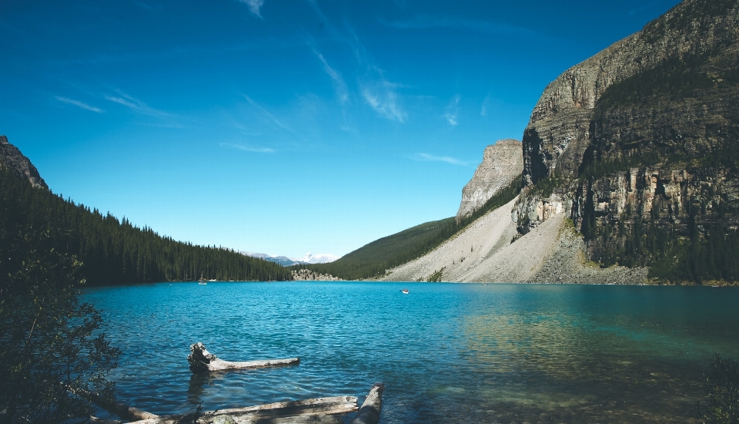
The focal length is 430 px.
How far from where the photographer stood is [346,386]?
2052 centimetres

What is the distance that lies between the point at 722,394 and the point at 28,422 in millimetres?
18800

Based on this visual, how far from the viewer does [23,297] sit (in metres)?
10.9

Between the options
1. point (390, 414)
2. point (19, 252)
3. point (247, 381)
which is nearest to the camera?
point (19, 252)

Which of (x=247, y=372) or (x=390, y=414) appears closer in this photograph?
(x=390, y=414)

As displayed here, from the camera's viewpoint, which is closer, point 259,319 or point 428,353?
point 428,353

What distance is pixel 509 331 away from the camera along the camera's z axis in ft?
127

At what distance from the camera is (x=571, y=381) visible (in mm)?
21281

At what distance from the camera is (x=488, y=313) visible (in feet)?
184

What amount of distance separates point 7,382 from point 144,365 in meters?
15.5

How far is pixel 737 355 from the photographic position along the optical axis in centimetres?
2800

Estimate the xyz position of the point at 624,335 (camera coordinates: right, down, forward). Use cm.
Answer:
(2199, 1064, 3691)

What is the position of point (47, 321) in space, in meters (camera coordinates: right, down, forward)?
(-8.43, 2.85, 11.21)

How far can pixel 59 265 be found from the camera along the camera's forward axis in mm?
11703

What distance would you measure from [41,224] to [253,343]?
907 inches

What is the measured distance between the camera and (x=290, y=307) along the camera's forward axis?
66438 mm

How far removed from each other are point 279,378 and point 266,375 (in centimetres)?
104

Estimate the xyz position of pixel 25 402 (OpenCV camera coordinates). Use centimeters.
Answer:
(-850, 471, 1059)

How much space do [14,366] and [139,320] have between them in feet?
132

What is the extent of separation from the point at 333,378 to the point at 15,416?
535 inches

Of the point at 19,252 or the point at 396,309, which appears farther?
the point at 396,309

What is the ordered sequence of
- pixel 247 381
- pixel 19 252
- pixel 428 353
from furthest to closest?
pixel 428 353 → pixel 247 381 → pixel 19 252

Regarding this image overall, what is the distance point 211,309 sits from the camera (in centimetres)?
6216
